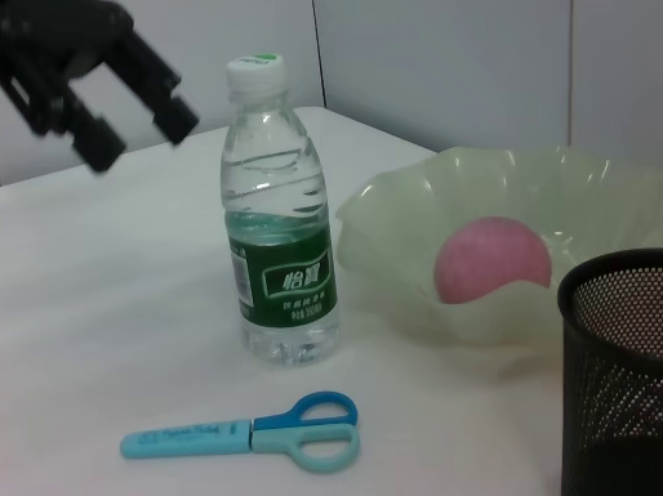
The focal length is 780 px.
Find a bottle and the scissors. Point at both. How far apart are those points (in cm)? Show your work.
Bottle: at (274, 199), depth ≈ 42.4 cm
Scissors: at (283, 434), depth ≈ 39.7 cm
Offset in the image plane ≈ 11.9 cm
Depth offset = 42.4 - 39.7 = 2.7 cm
Distance = √(offset in the image plane² + depth offset²) = √(11.9² + 2.7²) = 12.2 cm
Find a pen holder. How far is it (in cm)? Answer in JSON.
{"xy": [609, 295], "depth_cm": 33.0}
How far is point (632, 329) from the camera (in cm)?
33.6
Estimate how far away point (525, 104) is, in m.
0.648
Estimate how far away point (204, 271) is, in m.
0.590
